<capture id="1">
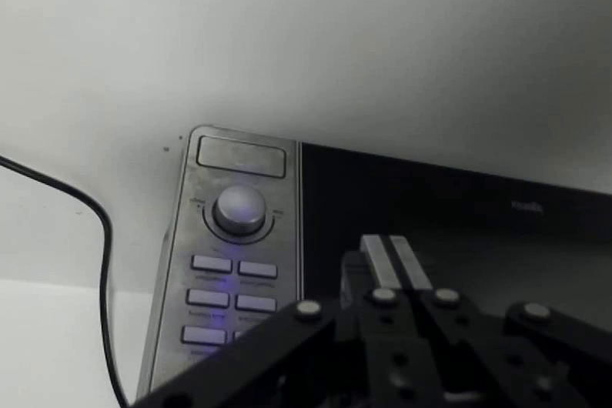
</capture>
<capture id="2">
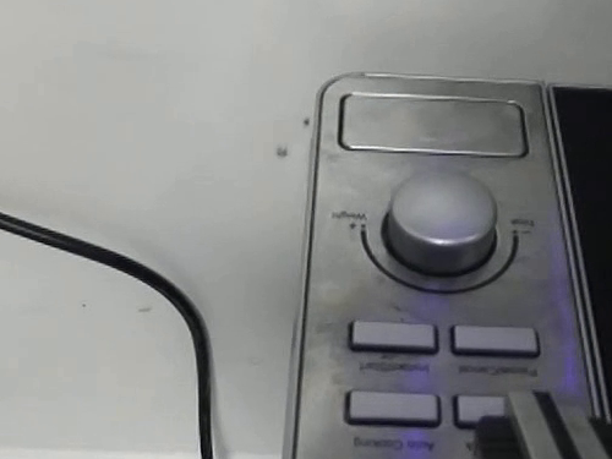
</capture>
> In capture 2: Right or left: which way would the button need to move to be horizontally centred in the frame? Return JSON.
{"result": "left"}
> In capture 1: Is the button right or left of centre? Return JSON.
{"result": "left"}
